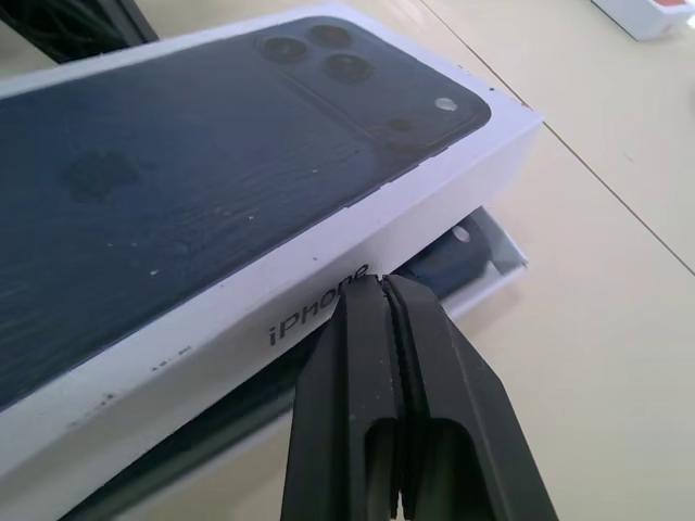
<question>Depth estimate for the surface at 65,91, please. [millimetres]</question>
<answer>about 103 mm</answer>
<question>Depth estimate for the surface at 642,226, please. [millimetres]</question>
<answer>about 241 mm</answer>
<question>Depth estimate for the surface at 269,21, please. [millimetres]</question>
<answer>about 145 mm</answer>
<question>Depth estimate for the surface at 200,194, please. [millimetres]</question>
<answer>about 90 mm</answer>
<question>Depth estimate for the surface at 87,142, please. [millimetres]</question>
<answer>about 94 mm</answer>
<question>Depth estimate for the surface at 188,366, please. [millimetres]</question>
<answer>about 73 mm</answer>
